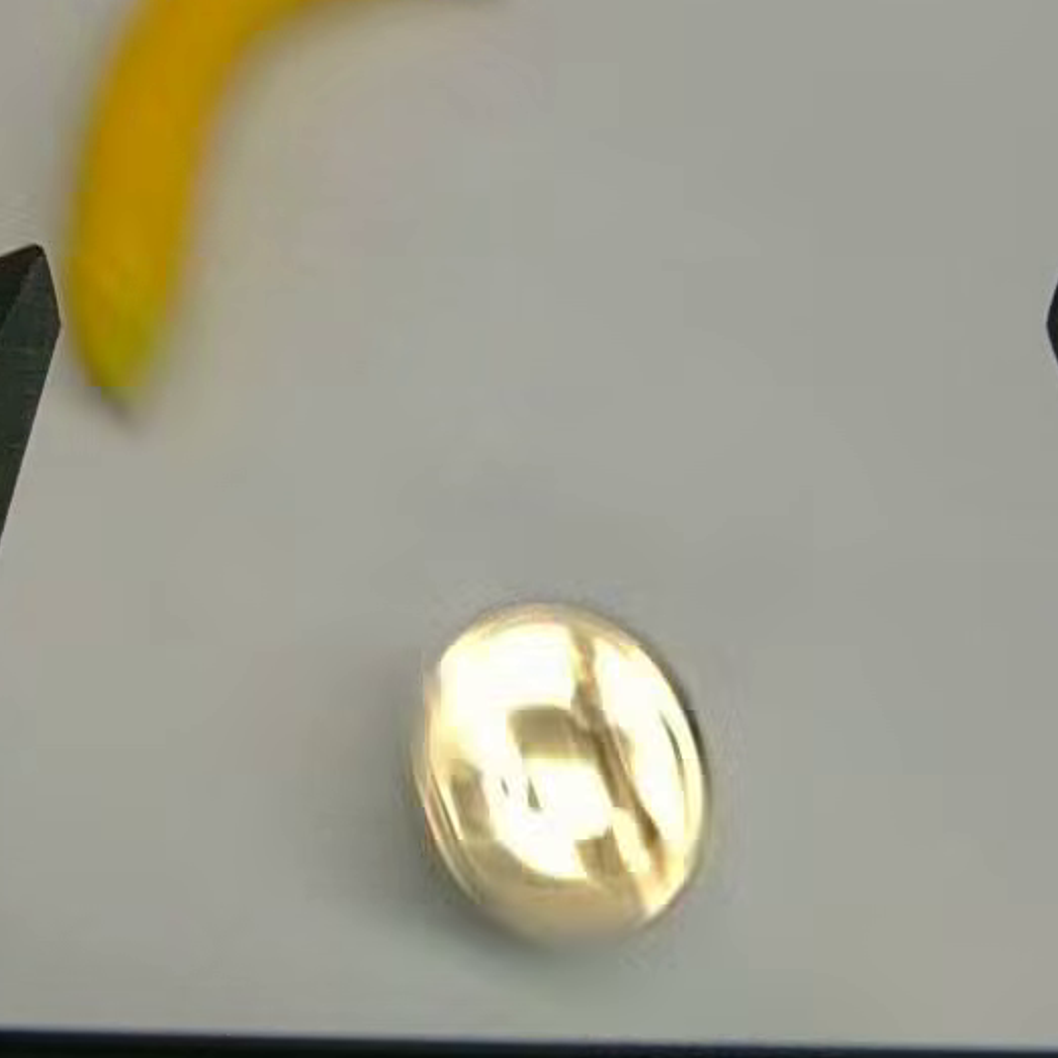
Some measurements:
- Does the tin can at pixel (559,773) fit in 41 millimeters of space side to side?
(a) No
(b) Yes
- a
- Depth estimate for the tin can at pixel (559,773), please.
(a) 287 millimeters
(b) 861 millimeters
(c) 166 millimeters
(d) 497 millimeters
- a
